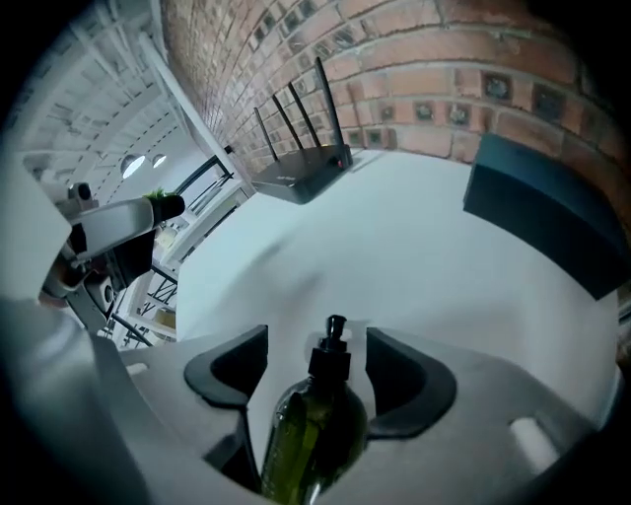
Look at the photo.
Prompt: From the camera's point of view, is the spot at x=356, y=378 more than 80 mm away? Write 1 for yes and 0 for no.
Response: 1

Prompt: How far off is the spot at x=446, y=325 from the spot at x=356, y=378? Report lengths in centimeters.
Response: 8.7

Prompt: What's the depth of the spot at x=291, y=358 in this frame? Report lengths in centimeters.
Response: 12.9

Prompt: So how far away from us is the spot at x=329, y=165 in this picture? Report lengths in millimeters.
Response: 261

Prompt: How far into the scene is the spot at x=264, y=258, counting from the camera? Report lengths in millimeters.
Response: 226

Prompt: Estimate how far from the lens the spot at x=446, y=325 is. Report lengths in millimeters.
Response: 94

